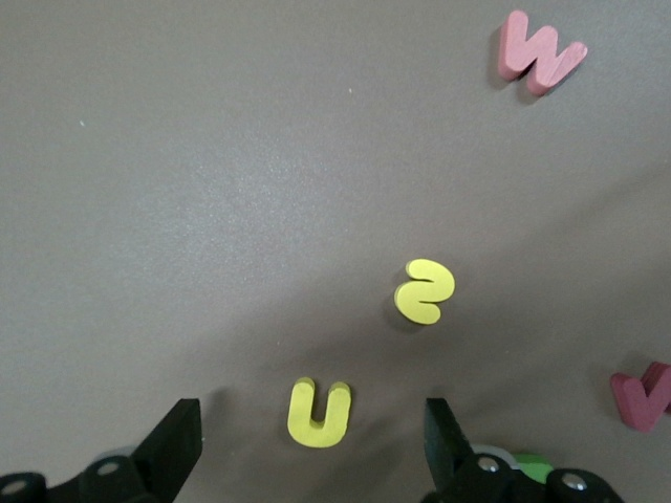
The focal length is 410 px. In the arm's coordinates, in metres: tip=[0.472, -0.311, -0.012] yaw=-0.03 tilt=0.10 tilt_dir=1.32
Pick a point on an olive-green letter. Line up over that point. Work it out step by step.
Olive-green letter: at (529, 462)
Going straight down, the gripper lands at: (313, 409)
Gap right in the picture ≈ 0.086 m
Gap up in the picture ≈ -0.020 m
Picture right, in the arm's axes = (cos(yaw), sin(yaw)) = (cos(-0.03), sin(-0.03)) = (1.000, -0.030)
Picture up, in the arm's axes = (-sin(yaw), cos(yaw)) = (0.030, 1.000)
Move = gap right * picture right + gap up * picture up = 0.086 * (1.000, -0.030) + (-0.020) * (0.030, 1.000) = (0.085, -0.023) m
Target = tip + move = (0.472, -0.311) + (0.085, -0.023) = (0.557, -0.334) m
Length of the move = sqrt(0.085^2 + (-0.023)^2) = 0.088 m
Lined up before the move (within 0.02 m)? 0.088 >= 0.02, so no
